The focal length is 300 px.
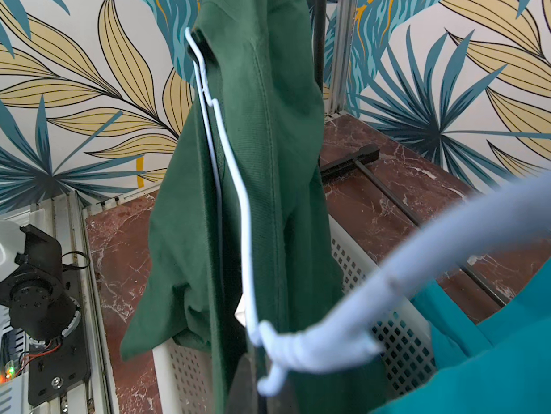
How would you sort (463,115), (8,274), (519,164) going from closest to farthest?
(8,274)
(519,164)
(463,115)

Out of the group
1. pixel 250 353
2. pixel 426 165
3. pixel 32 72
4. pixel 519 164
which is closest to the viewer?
pixel 250 353

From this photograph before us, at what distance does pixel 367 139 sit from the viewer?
76.8 cm

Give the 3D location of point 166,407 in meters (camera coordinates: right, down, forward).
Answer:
(-0.101, 0.171, 0.274)

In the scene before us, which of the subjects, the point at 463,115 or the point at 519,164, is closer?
the point at 519,164

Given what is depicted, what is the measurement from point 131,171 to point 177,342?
487mm

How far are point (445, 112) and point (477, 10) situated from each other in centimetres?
17.5

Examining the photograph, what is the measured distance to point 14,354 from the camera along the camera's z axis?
0.411 metres

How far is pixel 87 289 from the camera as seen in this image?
48.5 cm

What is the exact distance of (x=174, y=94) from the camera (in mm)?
652

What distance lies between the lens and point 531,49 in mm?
501

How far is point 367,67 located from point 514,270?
1.752 ft

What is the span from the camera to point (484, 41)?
54.9 centimetres

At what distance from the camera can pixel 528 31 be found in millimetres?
494

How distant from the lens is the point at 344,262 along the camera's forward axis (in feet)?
1.363

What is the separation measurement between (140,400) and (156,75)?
0.543 metres

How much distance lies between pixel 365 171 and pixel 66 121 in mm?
609

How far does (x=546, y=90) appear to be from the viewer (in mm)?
503

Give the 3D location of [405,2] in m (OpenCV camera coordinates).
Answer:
(0.272, -0.401, 0.641)

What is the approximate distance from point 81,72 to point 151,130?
0.561ft

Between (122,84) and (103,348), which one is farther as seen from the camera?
(122,84)

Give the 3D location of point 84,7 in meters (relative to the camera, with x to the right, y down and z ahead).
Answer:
(-0.327, -0.318, 0.489)

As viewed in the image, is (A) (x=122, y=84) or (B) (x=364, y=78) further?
(B) (x=364, y=78)
